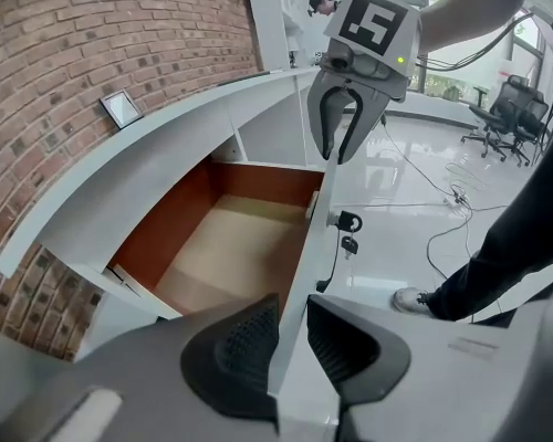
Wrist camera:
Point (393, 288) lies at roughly 58cm from the camera.
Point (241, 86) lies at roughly 20cm from the camera.
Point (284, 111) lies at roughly 66cm from the camera.
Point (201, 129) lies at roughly 22cm from the camera.
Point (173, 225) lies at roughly 30cm from the camera.
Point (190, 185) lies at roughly 33cm from the camera.
